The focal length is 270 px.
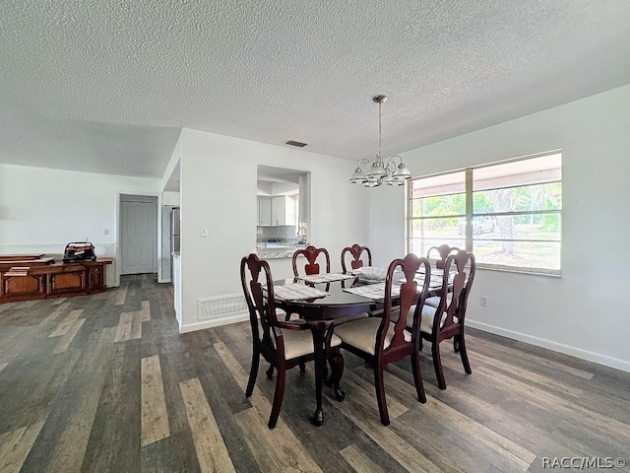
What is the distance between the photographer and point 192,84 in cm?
227

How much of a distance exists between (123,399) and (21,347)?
1868mm

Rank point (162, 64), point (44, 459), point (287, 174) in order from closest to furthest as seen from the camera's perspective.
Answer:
1. point (44, 459)
2. point (162, 64)
3. point (287, 174)

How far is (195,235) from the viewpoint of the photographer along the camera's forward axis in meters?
3.33

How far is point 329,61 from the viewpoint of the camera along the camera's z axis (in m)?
1.97

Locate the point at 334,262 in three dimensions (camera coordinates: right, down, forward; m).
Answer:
(0.33, 0.44, 4.56)

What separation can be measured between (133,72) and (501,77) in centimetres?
293

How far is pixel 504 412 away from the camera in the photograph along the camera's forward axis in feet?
5.88

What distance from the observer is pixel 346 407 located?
184 cm

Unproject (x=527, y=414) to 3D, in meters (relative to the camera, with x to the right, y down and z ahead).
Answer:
(1.40, 1.17, 1.77)

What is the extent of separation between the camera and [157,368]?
238 cm

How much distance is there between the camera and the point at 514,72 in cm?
212

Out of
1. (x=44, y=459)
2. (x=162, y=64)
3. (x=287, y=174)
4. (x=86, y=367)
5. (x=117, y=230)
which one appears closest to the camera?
(x=44, y=459)

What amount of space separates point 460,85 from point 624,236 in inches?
77.0

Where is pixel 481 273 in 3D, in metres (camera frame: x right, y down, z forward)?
(2.06, 0.46, 3.32)

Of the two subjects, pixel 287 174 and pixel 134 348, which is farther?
pixel 287 174

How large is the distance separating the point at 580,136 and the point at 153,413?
14.0 ft

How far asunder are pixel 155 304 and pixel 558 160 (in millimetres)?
5785

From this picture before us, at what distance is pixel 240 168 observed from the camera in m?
3.65

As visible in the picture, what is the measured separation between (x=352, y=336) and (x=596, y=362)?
2399 mm

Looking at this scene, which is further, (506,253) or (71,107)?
(506,253)

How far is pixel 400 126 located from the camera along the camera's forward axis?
10.6 ft

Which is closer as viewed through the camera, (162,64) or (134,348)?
(162,64)
